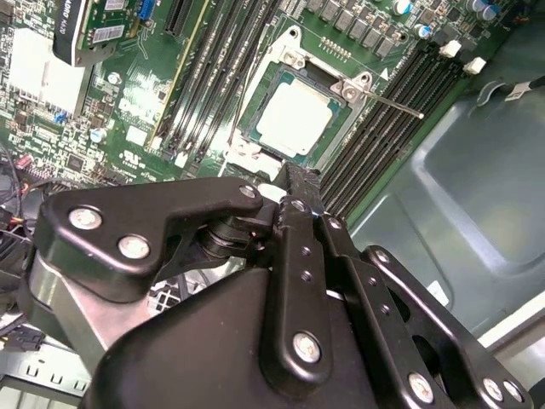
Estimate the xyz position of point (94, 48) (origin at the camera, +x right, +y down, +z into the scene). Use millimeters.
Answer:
(-94, -81, 176)

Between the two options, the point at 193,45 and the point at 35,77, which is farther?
the point at 35,77

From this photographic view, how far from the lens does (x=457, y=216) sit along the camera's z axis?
0.189 meters

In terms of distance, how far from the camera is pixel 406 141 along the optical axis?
0.802ft

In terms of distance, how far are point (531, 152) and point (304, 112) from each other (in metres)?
0.130

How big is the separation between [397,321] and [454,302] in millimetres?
101

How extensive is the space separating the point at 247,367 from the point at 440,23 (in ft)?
0.757

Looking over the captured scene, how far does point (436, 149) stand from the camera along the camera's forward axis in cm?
23.7

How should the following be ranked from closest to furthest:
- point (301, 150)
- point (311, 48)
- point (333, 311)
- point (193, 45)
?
point (333, 311) → point (193, 45) → point (311, 48) → point (301, 150)

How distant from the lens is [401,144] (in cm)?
24.5

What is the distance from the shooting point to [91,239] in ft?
0.213

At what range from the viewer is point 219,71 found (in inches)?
8.75

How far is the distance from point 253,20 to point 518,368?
0.359 meters

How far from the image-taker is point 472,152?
20.4 centimetres

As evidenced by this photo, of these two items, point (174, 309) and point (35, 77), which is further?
point (35, 77)

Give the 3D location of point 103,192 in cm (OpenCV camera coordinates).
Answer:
(-3.9, -0.2, 7.8)

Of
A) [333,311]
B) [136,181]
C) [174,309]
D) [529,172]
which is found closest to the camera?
[174,309]

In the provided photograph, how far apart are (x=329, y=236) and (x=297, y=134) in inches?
5.25

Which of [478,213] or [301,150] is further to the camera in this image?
[301,150]

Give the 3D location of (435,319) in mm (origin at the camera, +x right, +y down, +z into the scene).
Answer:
(49, 35, 100)

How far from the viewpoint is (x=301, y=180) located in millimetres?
152

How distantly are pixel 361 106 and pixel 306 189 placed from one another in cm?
11.6

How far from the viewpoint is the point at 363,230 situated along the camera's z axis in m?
0.272
